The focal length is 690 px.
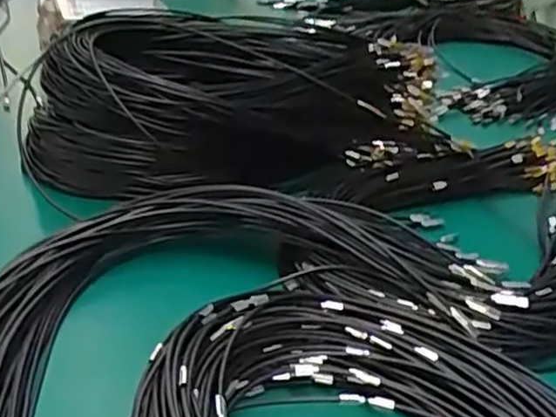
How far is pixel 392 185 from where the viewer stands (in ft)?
2.52

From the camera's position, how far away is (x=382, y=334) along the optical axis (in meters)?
0.53

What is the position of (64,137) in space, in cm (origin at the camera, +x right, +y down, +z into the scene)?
(-22.7, -7.5, 73.5)

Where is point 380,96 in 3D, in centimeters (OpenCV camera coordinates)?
(12.6, -13.8, 85.8)

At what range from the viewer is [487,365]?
0.51m

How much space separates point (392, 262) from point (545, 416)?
0.18 metres

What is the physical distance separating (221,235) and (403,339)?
0.683 ft

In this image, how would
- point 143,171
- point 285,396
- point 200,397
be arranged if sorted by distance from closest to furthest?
point 200,397
point 285,396
point 143,171

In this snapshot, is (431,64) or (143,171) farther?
(431,64)

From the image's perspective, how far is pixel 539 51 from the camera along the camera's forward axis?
134.3cm

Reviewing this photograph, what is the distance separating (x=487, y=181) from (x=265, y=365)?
0.43 m

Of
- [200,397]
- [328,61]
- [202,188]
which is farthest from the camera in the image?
[328,61]

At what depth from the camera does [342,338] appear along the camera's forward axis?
0.52m

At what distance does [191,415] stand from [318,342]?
135 millimetres

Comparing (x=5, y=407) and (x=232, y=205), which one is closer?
(x=5, y=407)

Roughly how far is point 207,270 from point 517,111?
63.8 cm

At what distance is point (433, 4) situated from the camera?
1604mm

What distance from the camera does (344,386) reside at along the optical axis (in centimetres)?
50.2

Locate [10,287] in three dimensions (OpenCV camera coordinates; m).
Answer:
(-0.208, 0.061, 0.537)

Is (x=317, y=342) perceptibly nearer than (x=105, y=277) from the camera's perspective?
Yes

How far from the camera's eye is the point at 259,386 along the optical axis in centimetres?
49.5

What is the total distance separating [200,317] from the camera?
487mm

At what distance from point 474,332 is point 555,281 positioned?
0.14 m
